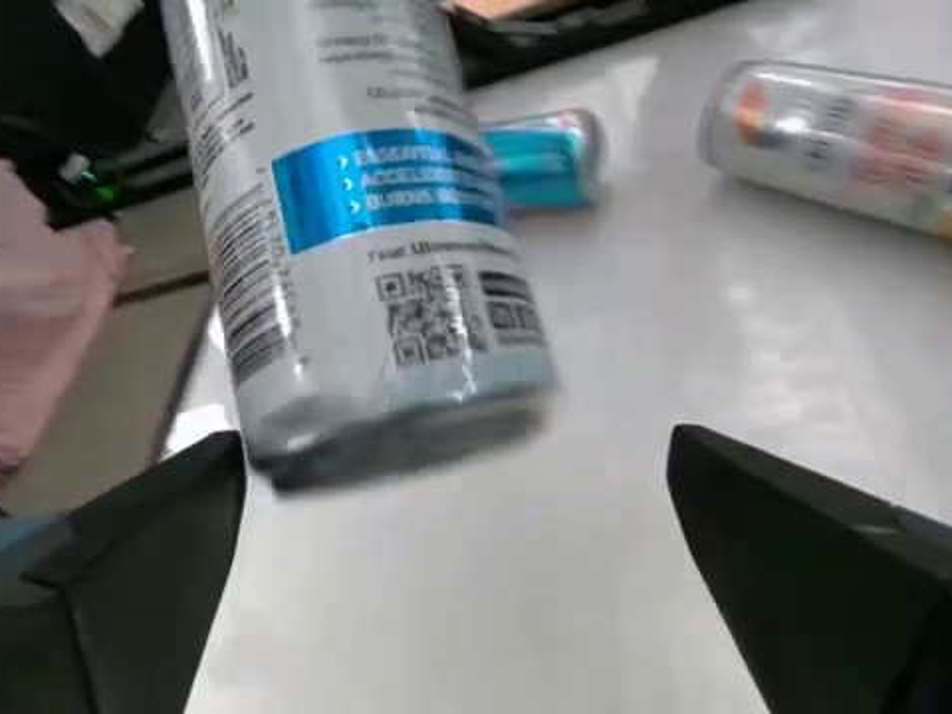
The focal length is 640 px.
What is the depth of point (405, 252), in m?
0.10
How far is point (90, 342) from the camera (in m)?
2.20
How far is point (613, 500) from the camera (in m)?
0.27
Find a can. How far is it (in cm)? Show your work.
Location: (903, 149)
Opposite edges: (861, 213), (894, 80)
Span in pixels = sqrt((894 - 861)^2 + (213 - 80)^2) = 137 px
Actual span ≈ 5.5 cm
Distance = focal length * actual span / span in pixels = 640 * 5.5 / 137 = 25.7 cm
